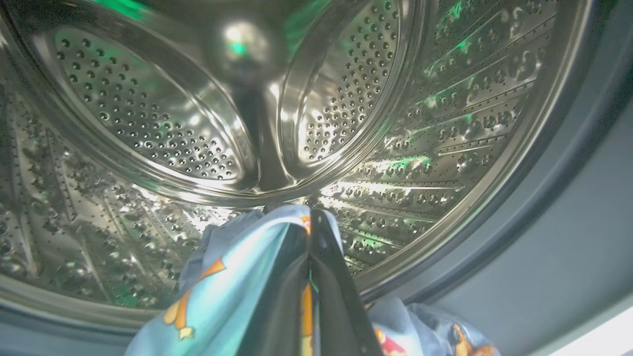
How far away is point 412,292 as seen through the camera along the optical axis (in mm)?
182

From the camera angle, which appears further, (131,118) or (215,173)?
(215,173)

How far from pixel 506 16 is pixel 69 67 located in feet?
1.683

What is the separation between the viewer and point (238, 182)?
0.459 metres

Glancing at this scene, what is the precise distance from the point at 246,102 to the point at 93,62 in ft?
0.637

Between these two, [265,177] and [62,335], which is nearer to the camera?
[62,335]

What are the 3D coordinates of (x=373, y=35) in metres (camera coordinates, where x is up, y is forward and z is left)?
(0.229, 0.350, -0.082)

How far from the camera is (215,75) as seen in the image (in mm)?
317

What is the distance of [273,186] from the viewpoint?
47.5cm

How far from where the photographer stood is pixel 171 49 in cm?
28.9

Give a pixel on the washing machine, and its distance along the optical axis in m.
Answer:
(149, 124), 0.351 m

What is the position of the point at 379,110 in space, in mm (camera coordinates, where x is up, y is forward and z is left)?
(142, 426, -110)

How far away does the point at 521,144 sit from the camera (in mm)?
147

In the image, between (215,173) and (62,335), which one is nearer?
(62,335)

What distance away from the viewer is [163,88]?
0.322m

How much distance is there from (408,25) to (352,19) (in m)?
0.096

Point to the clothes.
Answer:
(232, 282)

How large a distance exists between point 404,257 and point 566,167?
0.123m

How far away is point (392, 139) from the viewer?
40.9 cm
